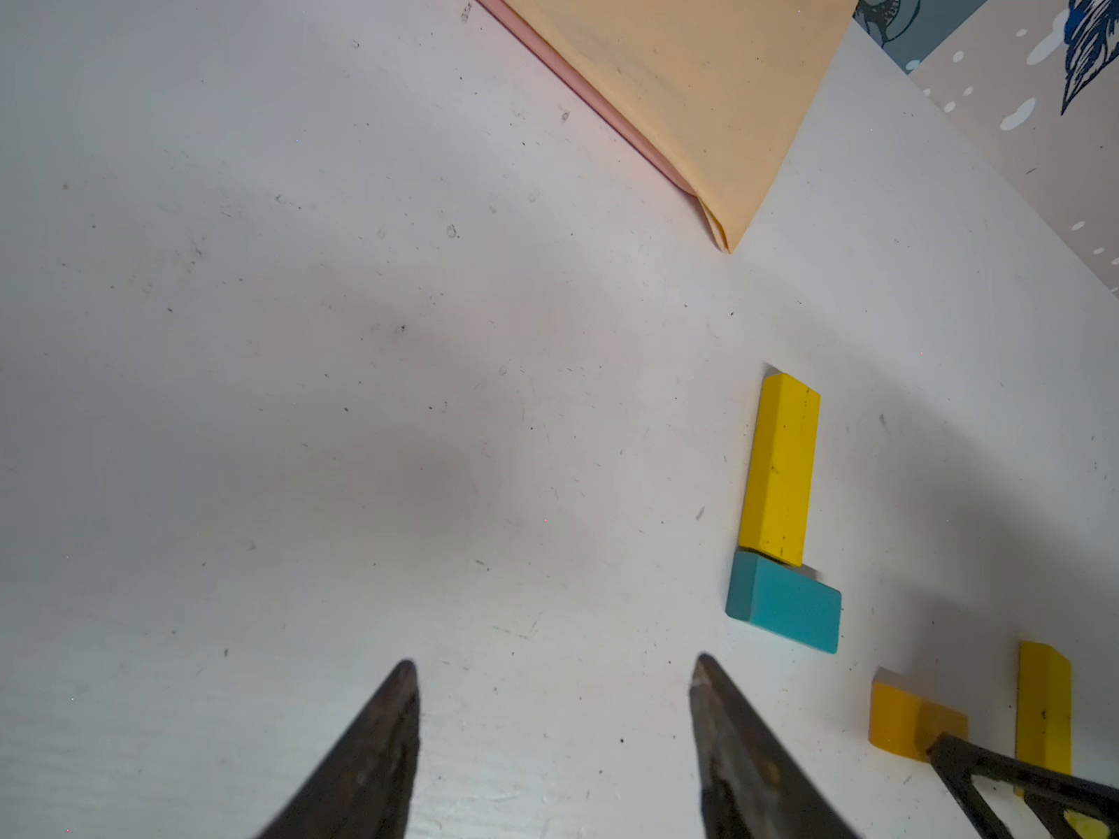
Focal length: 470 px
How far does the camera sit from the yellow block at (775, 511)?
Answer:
Looks like 9.2 inches.
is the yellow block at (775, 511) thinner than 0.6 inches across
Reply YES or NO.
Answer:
NO
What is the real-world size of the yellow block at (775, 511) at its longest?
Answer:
Approximately 3.6 inches.
